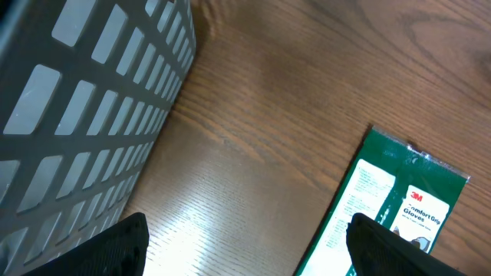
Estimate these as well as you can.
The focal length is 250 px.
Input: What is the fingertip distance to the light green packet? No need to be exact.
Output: 29 centimetres
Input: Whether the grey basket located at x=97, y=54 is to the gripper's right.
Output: no
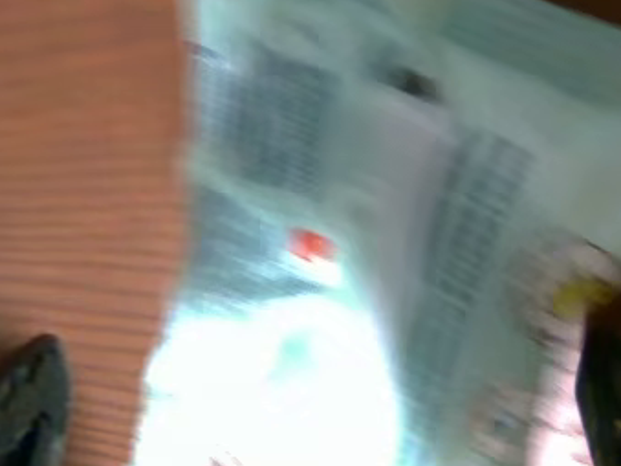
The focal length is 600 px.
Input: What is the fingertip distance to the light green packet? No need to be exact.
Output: 5 centimetres
